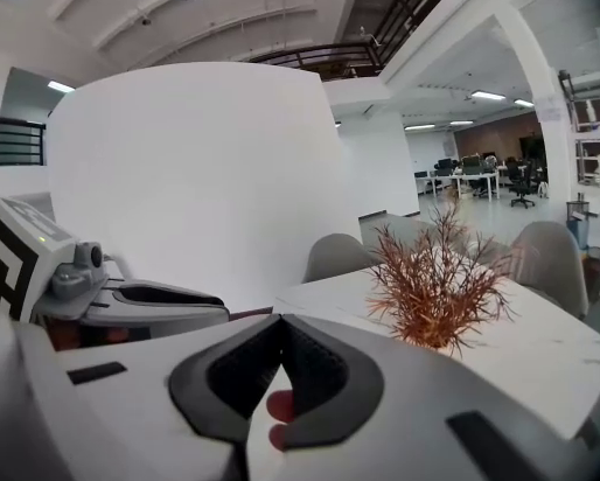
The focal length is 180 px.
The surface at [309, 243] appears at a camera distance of 139.9 cm.
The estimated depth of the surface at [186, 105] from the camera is 88.4 cm.
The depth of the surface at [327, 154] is 128.6 cm.
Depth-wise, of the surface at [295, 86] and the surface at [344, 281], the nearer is the surface at [344, 281].
